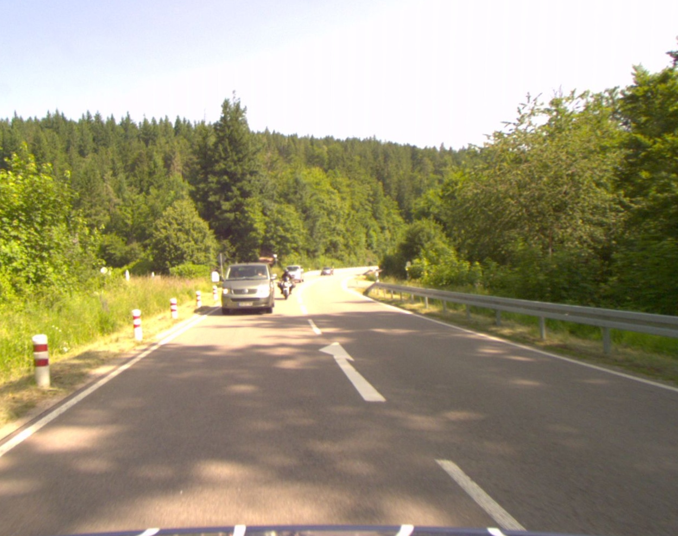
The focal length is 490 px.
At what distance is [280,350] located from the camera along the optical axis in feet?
34.1

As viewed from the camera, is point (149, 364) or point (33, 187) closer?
point (149, 364)

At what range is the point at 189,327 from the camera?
578 inches

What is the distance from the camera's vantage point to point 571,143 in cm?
3718

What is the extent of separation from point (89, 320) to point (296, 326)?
595 centimetres

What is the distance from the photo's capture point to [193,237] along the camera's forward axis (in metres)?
66.6

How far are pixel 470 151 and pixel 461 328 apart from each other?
99.5 feet

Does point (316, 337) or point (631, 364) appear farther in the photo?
point (316, 337)

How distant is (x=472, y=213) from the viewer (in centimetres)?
4129

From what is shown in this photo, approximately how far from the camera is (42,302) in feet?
39.3

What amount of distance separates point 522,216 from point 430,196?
46680mm

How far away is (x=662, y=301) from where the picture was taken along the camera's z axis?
13655mm

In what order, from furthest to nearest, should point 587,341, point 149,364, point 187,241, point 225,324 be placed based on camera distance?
point 187,241
point 225,324
point 587,341
point 149,364

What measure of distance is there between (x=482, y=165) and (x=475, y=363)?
32.7 meters

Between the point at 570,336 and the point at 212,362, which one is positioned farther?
the point at 570,336

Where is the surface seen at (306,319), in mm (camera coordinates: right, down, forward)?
(-1265, 1746, 16896)

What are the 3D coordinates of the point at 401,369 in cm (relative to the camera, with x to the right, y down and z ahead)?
(95, 169, 857)

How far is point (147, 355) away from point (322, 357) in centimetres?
365

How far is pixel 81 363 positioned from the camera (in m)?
8.50

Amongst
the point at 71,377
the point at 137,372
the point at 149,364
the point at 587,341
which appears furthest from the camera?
the point at 587,341

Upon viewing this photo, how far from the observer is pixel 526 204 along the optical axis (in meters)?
35.2

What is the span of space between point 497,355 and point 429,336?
2.58 m

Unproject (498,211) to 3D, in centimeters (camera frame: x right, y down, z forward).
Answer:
(1035, -380, 3687)
